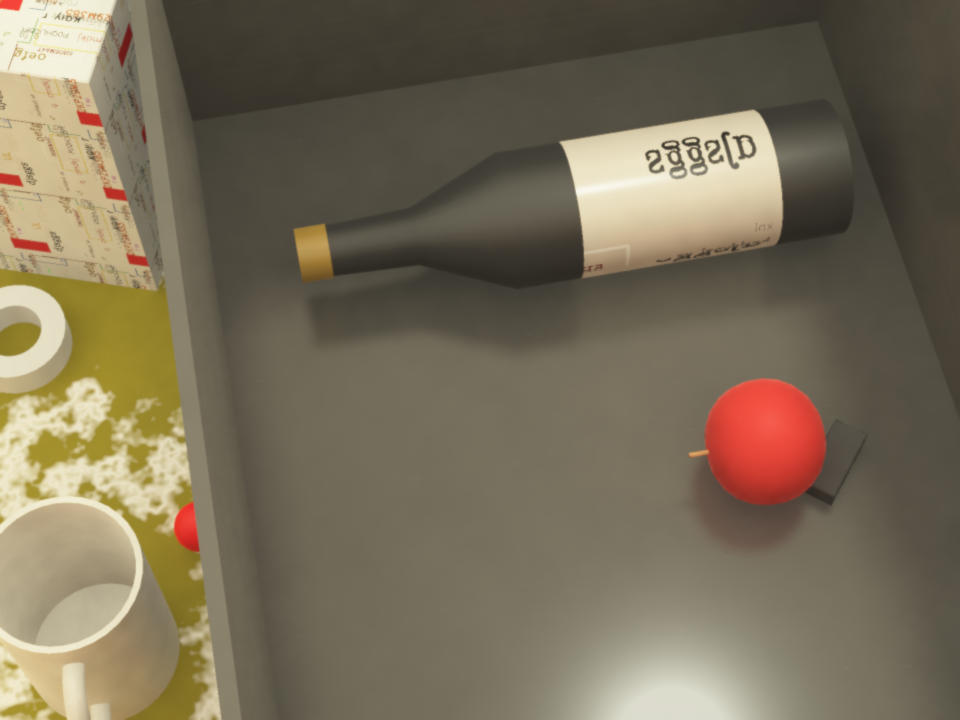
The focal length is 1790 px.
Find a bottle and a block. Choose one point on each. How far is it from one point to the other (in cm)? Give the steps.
Bottle: at (612, 202), depth ≈ 95.2 cm
Block: at (837, 460), depth ≈ 94.4 cm
Offset in the image plane ≈ 18.1 cm
Depth offset = 95.2 - 94.4 = 0.8 cm
Total distance = √(offset in the image plane² + depth offset²) = √(18.1² + 0.8²) = 18.1 cm
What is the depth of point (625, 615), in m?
0.917
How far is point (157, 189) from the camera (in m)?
0.782
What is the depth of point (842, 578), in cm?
92.6
